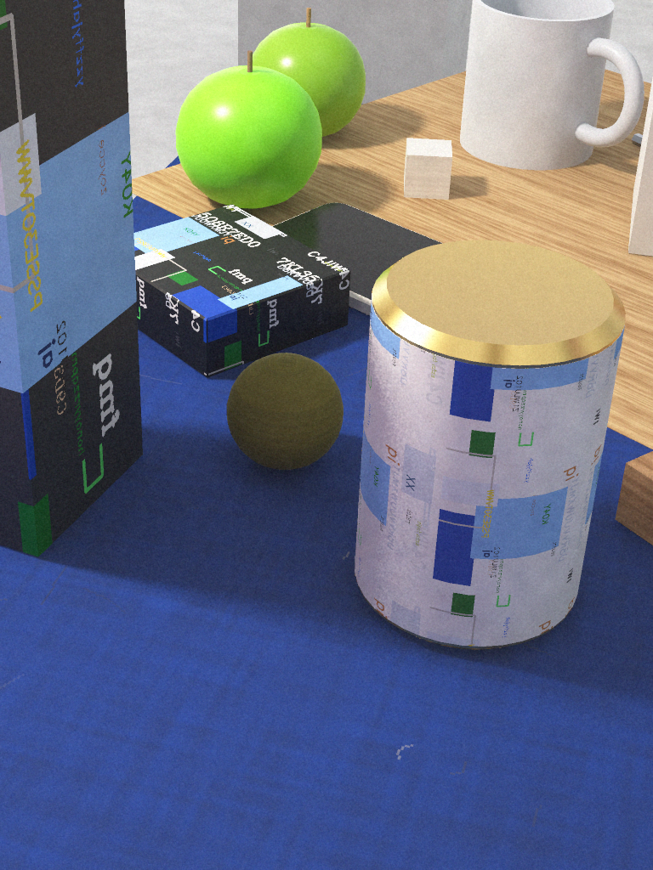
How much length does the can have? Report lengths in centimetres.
12.6
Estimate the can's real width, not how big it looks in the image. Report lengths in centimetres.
7.2
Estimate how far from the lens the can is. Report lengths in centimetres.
39.3
